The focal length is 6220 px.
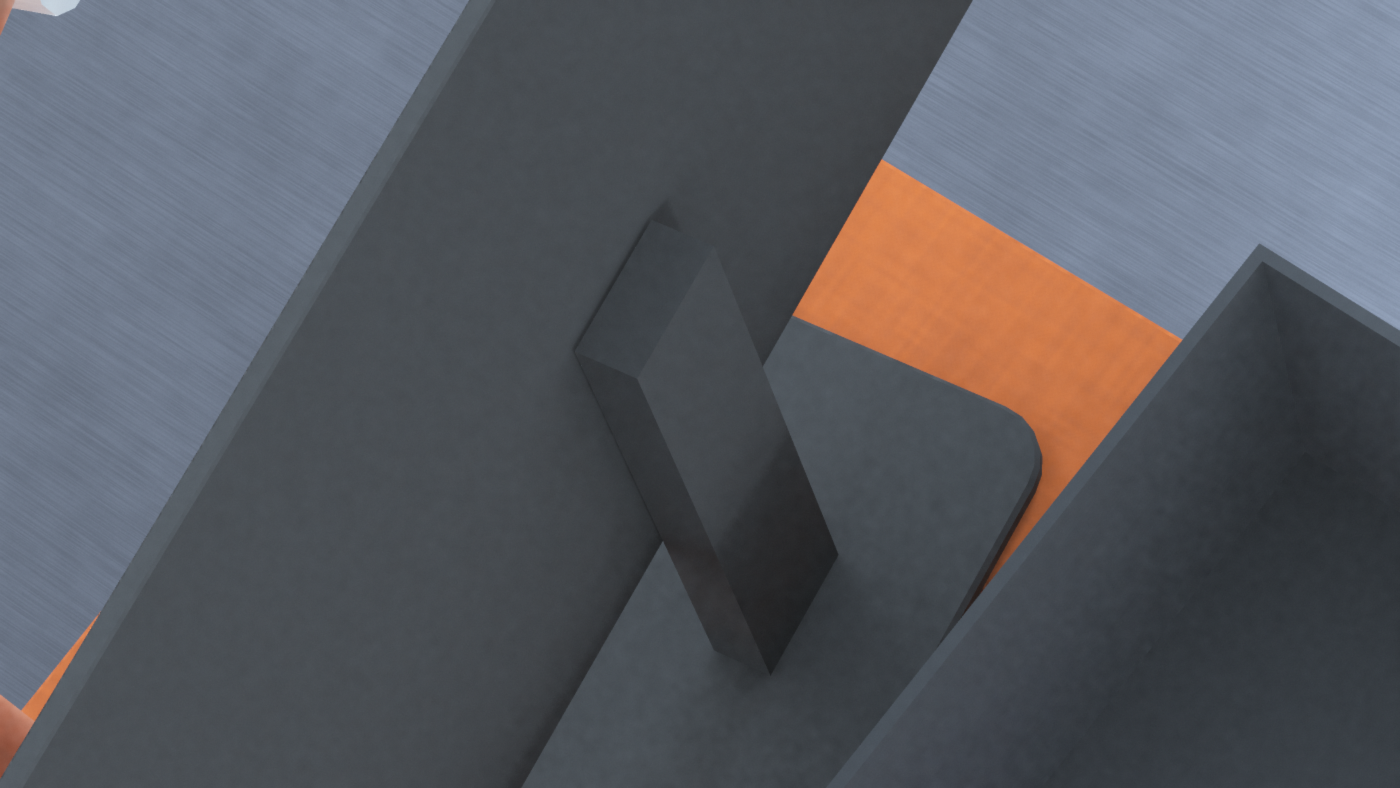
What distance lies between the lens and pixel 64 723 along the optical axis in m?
1.89

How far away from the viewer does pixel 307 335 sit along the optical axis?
6.344 ft

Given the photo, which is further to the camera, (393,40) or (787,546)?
(393,40)

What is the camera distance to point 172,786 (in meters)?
1.98

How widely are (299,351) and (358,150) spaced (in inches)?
55.48

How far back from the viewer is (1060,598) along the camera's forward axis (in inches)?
88.09

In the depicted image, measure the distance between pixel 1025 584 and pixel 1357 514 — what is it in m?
0.20

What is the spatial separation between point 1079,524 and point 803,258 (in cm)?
16.1

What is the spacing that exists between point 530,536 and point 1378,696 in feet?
1.17

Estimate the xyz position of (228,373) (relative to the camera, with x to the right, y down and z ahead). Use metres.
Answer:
(-0.250, -0.011, 3.293)

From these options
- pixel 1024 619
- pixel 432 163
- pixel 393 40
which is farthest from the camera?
pixel 393 40

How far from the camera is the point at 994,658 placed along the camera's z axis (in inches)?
87.23

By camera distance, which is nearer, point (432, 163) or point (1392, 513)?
point (432, 163)

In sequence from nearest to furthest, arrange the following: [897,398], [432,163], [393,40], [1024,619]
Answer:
[432,163]
[1024,619]
[897,398]
[393,40]

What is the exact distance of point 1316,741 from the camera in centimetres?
231.8

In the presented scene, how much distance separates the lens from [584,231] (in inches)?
82.68

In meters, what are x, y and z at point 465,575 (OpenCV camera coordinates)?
(-0.080, 0.062, 2.124)

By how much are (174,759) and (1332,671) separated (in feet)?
1.78

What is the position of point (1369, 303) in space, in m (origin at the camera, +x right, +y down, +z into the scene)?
(0.344, -0.046, 3.191)

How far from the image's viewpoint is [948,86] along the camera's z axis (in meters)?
3.29

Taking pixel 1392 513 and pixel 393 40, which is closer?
pixel 1392 513

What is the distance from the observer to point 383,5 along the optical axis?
11.059 ft

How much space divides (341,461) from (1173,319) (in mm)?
1267
